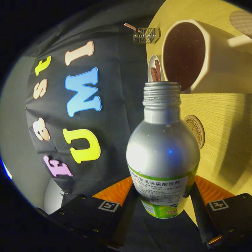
Operator: how about the bottle near (162, 146), is it farther than 9.3 centimetres from the camera
(Y/N)
Robot: N
Operator: how about the cup near (217, 66), is it farther than 2 centimetres from the camera
(Y/N)
Robot: Y
Operator: how about the spot at pixel (124, 177), is it farther than 50 centimetres from the camera
(Y/N)
Robot: Y
